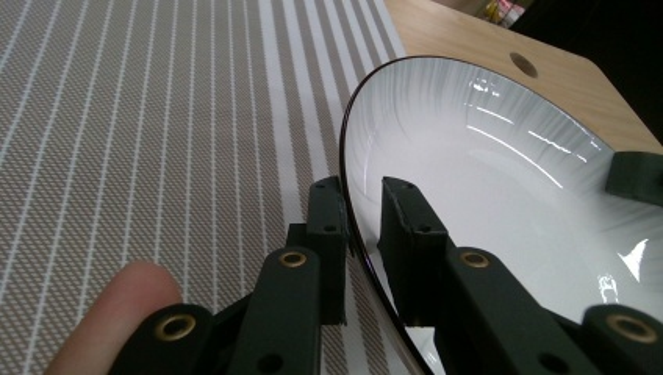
(1) Find how much deeper the plate located at (x=501, y=188) is than the surface at (x=327, y=278) in this image. Use centimeters. A rough figure will do. Leave out the unit.
Solution: 10
(2) Find how much deeper the surface at (x=569, y=236) is than the surface at (x=172, y=346) in this image. Use centimeters. A rough figure will do. Leave out the unit.
Solution: 13
(3) Find how much deeper the surface at (x=68, y=252) is than the surface at (x=393, y=272) in this image. Use centimeters. A rough figure will do. Leave out the unit.
Solution: 5
(4) Find how much deeper the surface at (x=585, y=53) is than the surface at (x=416, y=249) in this image. Use centimeters. A rough figure will do. Leave out the unit.
Solution: 119
